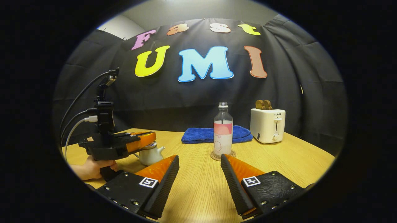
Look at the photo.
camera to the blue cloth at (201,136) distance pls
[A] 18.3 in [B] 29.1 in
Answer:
[A] 18.3 in
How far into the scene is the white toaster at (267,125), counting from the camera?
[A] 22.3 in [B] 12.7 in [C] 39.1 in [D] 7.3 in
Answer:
[B] 12.7 in
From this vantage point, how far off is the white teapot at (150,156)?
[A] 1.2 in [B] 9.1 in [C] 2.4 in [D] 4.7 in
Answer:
[B] 9.1 in
